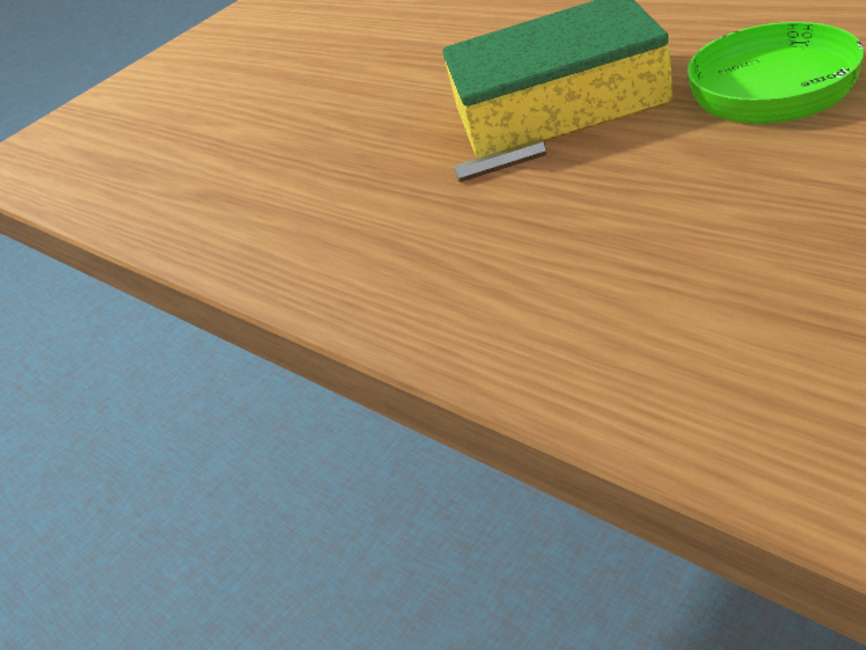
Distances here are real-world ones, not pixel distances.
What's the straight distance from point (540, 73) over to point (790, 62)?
13.3 cm
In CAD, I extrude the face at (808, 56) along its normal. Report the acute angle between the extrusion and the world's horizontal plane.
90°
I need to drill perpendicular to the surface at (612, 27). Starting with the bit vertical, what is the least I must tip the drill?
0°
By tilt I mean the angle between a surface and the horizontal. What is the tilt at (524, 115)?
90°
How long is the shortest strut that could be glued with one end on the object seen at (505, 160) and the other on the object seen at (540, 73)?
0.6 cm
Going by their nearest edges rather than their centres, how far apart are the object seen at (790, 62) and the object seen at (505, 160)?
7.9 cm
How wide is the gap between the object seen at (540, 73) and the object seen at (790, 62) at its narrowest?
0.8 cm
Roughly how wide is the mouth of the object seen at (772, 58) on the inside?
7.8 cm
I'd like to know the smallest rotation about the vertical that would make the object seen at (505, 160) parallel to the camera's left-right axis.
10°
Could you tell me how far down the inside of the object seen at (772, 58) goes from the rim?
1.2 cm
